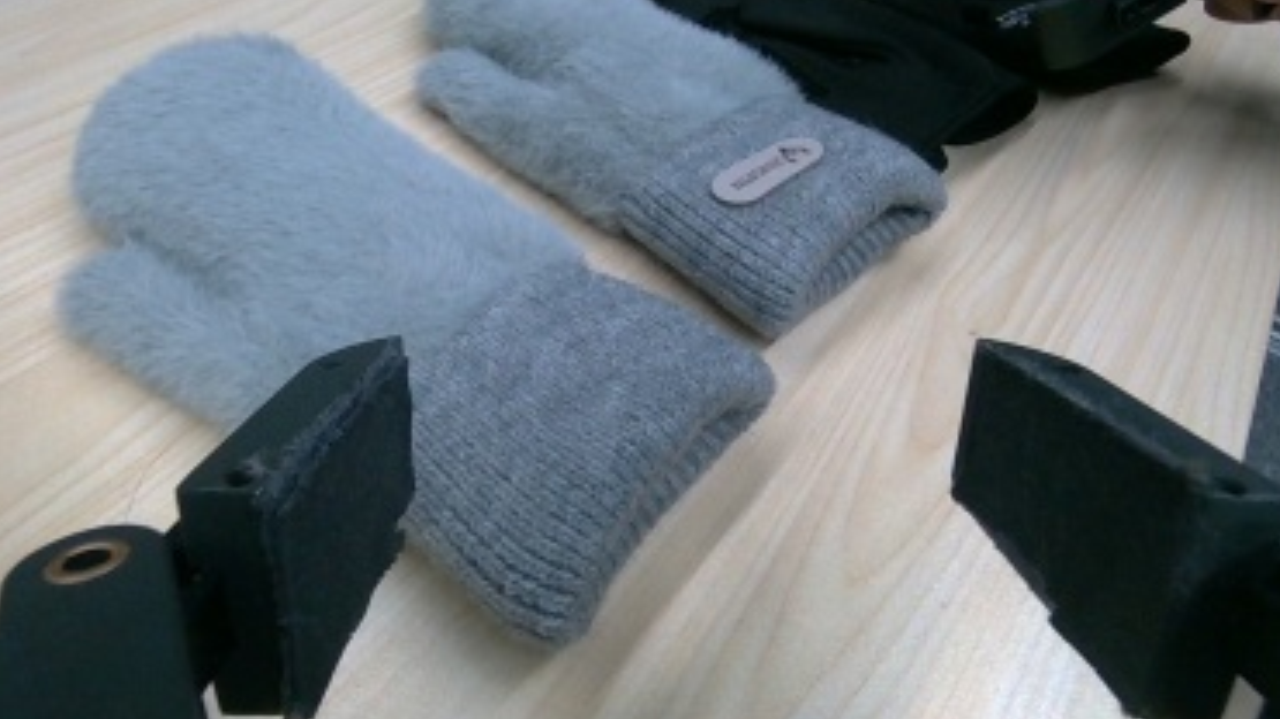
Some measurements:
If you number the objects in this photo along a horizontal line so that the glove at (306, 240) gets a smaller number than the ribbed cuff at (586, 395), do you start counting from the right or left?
Left.

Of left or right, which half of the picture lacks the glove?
Right.

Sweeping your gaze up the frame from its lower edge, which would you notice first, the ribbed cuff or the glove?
The ribbed cuff.

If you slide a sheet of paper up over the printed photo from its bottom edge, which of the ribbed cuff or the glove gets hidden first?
The ribbed cuff.

